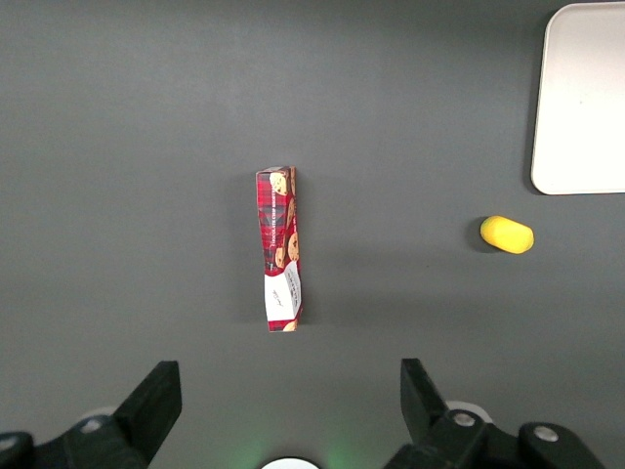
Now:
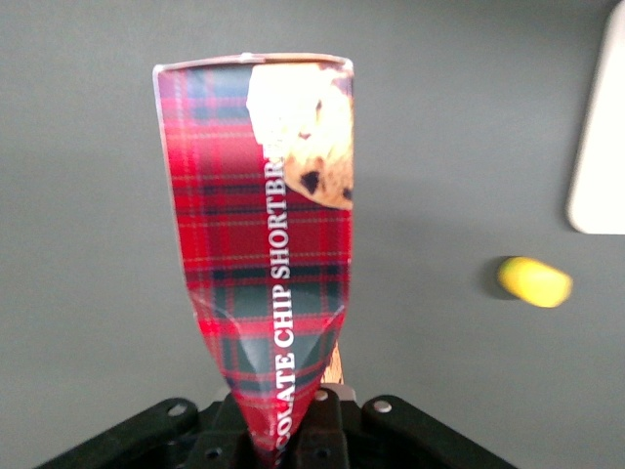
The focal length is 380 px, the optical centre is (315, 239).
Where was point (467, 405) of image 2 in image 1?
[460, 338]
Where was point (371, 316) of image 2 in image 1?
[377, 263]
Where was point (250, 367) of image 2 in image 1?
moved
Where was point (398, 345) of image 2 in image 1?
[400, 287]
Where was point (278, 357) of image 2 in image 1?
moved
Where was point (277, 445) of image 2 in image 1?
moved
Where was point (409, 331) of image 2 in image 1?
[408, 276]
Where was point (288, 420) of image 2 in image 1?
moved
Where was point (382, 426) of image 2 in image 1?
on the gripper
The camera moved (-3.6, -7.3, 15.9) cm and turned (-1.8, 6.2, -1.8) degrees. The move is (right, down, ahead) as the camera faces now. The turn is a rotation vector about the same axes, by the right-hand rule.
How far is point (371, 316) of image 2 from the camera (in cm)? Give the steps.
Same point in image 1: (377, 263)
Lens distortion: small
With the camera's turn undone = (377, 263) rotated by (1.8, -6.2, 1.8) degrees = (335, 252)
Shift in y = 252 − 316 = -64 px
Pixels from centre = 252 − 239 = 13 px
Depth = (focal length × move down − pixels from centre × move ahead) / shift = (380 × (-7.3) − 13 × 15.9) / (-64) = (-2774 − 206.7) / (-64) = -2980.7 / (-64) = 46.6 cm
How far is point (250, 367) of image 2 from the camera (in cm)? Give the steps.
Same point in image 1: it moved, so can't triangulate
Depth by eye ≈ 8.8 cm
